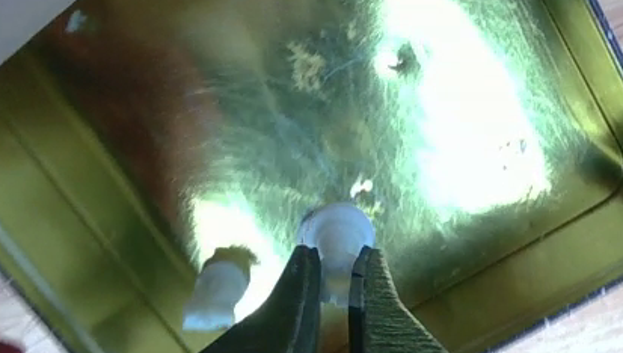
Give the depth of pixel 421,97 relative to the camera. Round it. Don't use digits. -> twenty-one centimetres
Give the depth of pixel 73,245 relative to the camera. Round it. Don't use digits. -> twenty-two centimetres
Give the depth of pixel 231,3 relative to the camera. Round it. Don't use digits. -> twenty-one centimetres
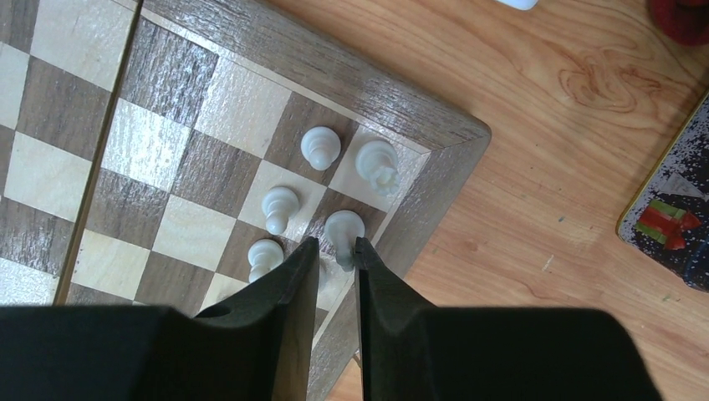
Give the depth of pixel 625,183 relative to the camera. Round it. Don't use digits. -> nineteen centimetres
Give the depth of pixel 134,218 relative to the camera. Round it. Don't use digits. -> fifteen centimetres
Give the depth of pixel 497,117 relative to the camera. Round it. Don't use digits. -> seventeen centimetres
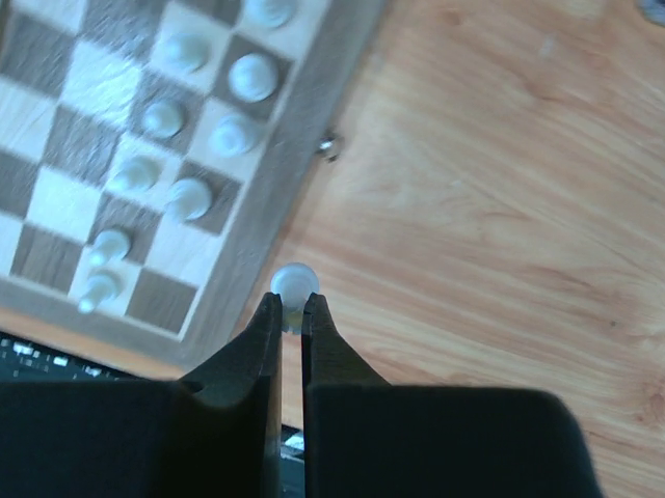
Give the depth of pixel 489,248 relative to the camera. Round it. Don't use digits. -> twenty-seven centimetres
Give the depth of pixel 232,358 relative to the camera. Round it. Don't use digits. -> nine centimetres
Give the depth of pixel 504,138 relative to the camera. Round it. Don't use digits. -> twenty-five centimetres
